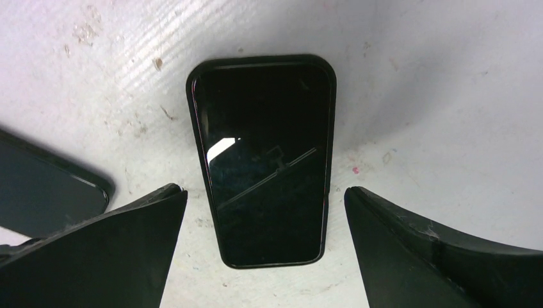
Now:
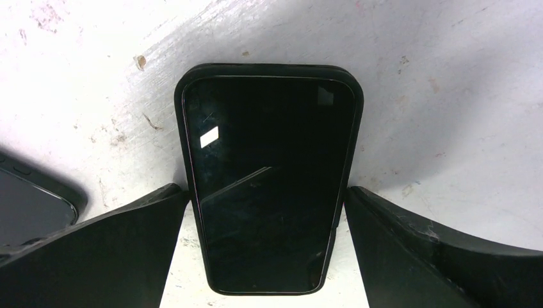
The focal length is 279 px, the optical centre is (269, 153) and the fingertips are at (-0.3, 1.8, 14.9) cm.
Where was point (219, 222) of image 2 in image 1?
[228, 196]
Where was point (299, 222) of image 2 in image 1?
[296, 191]
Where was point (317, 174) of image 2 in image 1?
[307, 146]
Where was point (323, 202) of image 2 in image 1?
[314, 172]
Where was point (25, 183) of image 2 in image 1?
[66, 173]
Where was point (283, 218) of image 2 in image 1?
[282, 188]
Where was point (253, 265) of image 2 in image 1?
[260, 236]
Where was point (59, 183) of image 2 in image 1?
[92, 173]
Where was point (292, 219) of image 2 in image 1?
[289, 189]
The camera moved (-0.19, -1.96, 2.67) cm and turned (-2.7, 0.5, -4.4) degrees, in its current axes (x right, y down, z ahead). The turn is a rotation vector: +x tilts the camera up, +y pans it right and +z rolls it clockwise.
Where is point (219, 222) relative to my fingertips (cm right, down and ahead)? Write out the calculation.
Same point in image 1: (228, 196)
Lens distortion: small
Without the rotation = (228, 196) rotated by (2.7, -0.5, 4.4) degrees = (223, 179)
Shift in y = 179 - 222 = -43 px
Pixels from centre = 179 - 153 = 26 px
Depth = (focal length * move down - pixels from centre * move ahead) / shift = (279 * (-1.96) - 26 * 2.67) / (-43) = (-546.84 - 69.42) / (-43) = -616.26 / (-43) = 14.3 cm
Right of the camera = (x - centre x) * depth / focal length = (219 - 269) * 14.3 / 279 = -2.6 cm
Down from the camera = (y - centre y) * depth / focal length = (222 - 153) * 14.3 / 279 = 3.5 cm
Offset = (right, down, depth) - fingertips = (-2.6, 3.5, 14.3) - (-0.3, 1.8, 14.9) = (-2.3, 1.7, -0.6) cm
Would closing now pinch that exact spot? maybe
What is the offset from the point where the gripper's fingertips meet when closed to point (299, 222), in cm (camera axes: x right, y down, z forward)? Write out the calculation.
Same point in image 1: (296, 191)
Lens distortion: small
Without the rotation = (296, 191) rotated by (2.7, -0.5, 4.4) degrees = (291, 180)
Shift in y = 180 - 222 = -42 px
Pixels from centre = 180 - 153 = 27 px
Depth = (focal length * move down - pixels from centre * move ahead) / shift = (279 * (-1.96) - 27 * 2.67) / (-42) = (-546.84 - 72.09) / (-42) = -618.93 / (-42) = 14.7 cm
Right of the camera = (x - centre x) * depth / focal length = (299 - 269) * 14.7 / 279 = 1.6 cm
Down from the camera = (y - centre y) * depth / focal length = (222 - 153) * 14.7 / 279 = 3.6 cm
Offset = (right, down, depth) - fingertips = (1.6, 3.6, 14.7) - (-0.3, 1.8, 14.9) = (1.9, 1.8, -0.2) cm
Would closing now pinch that exact spot? yes
